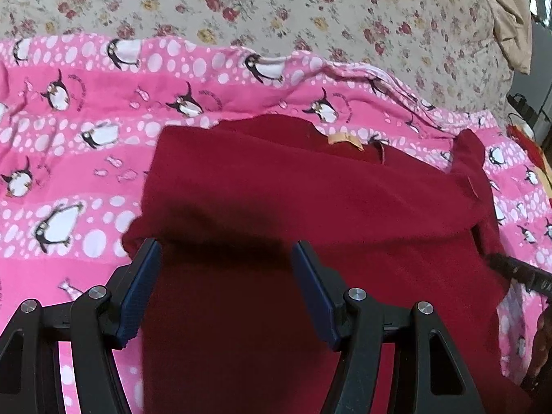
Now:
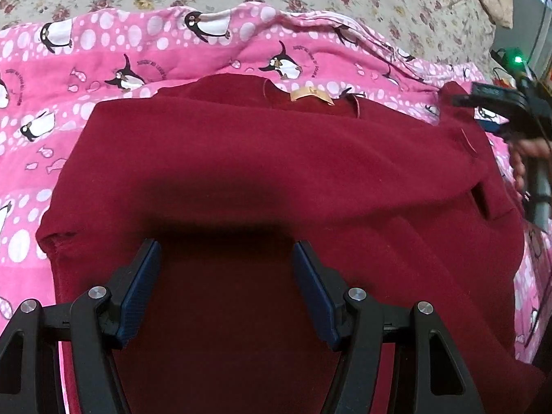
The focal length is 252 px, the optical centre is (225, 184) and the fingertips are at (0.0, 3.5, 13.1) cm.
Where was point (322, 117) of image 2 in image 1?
[352, 161]
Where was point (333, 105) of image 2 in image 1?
[362, 150]
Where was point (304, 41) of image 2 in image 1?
[342, 89]
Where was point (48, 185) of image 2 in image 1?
[121, 192]
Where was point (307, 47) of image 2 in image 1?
[344, 95]
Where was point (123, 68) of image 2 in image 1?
[184, 94]
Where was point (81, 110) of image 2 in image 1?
[146, 128]
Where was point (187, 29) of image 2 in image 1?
[246, 68]
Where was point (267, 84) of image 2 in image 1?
[310, 127]
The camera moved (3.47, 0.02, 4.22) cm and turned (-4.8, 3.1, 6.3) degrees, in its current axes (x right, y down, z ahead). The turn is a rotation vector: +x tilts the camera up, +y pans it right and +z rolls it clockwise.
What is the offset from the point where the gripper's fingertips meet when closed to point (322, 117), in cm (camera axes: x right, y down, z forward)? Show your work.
Match in image 1: (352, 161)
Lens distortion: too large to triangulate
Depth ~ 17.4 cm
Right of the camera ~ 7.3 cm
Down from the camera ~ -5.0 cm
Offset = (right, down, depth) - fingertips = (7.3, -5.0, 17.4) - (0.0, 3.5, 13.1) = (7.3, -8.5, 4.3) cm
Between the fingers? no
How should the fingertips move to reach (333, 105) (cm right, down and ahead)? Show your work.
Match in image 1: (362, 150)
Lens distortion: too large to triangulate
Depth ~ 24.2 cm
Right of the camera ~ 11.5 cm
Down from the camera ~ -8.5 cm
Offset = (right, down, depth) - fingertips = (11.5, -8.5, 24.2) - (0.0, 3.5, 13.1) = (11.5, -12.0, 11.1) cm
Between the fingers? no
